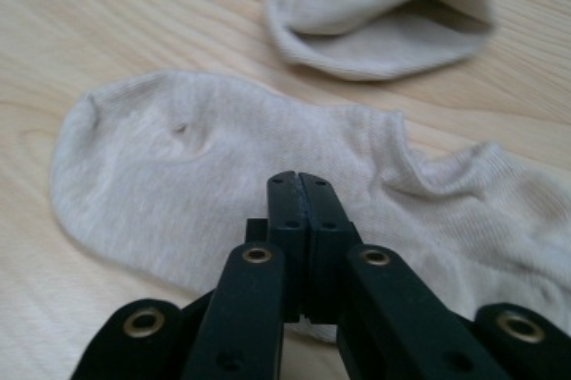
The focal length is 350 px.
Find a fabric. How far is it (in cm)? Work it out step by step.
Location: (367, 40)
Edge pixels: (275, 40), (486, 40)
Span in the image = 486 − 275 = 211 px
Real span ≈ 8.7 cm
Depth = focal length × real span / span in the image = 350 × 8.7 / 211 = 14.4 cm
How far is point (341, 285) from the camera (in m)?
0.076
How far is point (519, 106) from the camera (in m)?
0.138
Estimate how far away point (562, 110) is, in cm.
13.7
